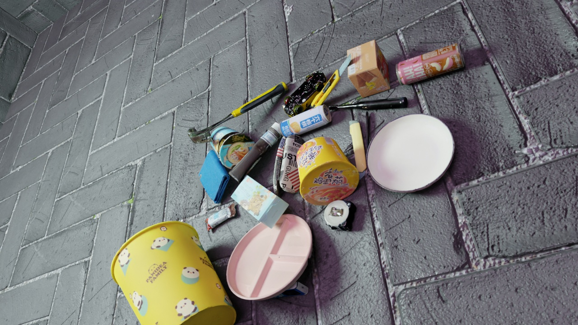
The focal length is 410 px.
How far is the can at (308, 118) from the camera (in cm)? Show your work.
Opposite edges: (281, 131), (330, 112)
Real span ~ 14.2 cm
Apparent span = sqrt((330 - 281)**2 + (131 - 112)**2) = 53 px
Distance from the camera = focal length * real span / apparent span = 410 * 14.2 / 53 = 109.8 cm
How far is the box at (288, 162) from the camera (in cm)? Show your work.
Opposite edges: (291, 135), (285, 191)
Real span ~ 15.0 cm
Apparent span = sqrt((291 - 285)**2 + (191 - 135)**2) = 56 px
Distance from the camera = focal length * real span / apparent span = 410 * 15.0 / 56 = 109.8 cm
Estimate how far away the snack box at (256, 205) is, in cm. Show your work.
Opposite edges: (237, 186), (280, 217)
Real span ~ 13.4 cm
Apparent span = sqrt((280 - 237)**2 + (217 - 186)**2) = 53 px
Distance from the camera = focal length * real span / apparent span = 410 * 13.4 / 53 = 103.7 cm
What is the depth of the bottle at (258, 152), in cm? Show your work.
Opposite edges: (280, 125), (232, 178)
Real span ~ 19.6 cm
Apparent span = sqrt((280 - 232)**2 + (178 - 125)**2) = 72 px
Distance from the camera = focal length * real span / apparent span = 410 * 19.6 / 72 = 111.6 cm
